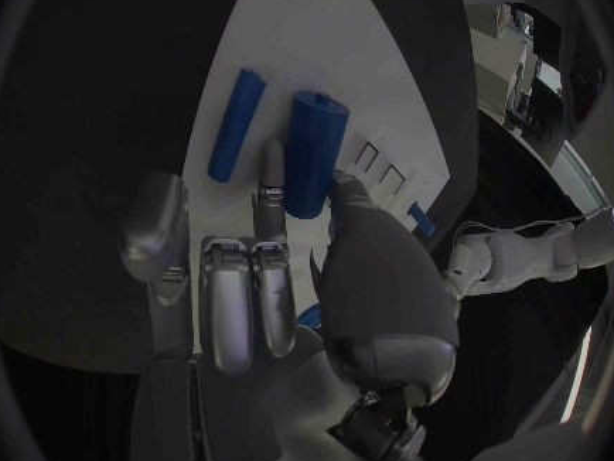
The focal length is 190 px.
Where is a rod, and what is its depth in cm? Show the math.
Pixel: (236, 122)
Edges: (223, 121), (247, 131)
Apparent span = √((247 - 223)² + (131 - 121)²) = 26 px
Physical span ≈ 1.3 cm
Distance from the camera = focal length · physical span / apparent span = 190 · 1.3 / 26 = 9.5 cm
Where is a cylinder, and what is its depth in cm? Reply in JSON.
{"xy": [314, 149], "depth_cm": 10.3}
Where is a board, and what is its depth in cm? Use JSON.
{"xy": [299, 7], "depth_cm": 7.9}
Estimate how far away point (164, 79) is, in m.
0.073
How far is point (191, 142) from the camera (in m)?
0.095
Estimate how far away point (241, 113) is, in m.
0.086
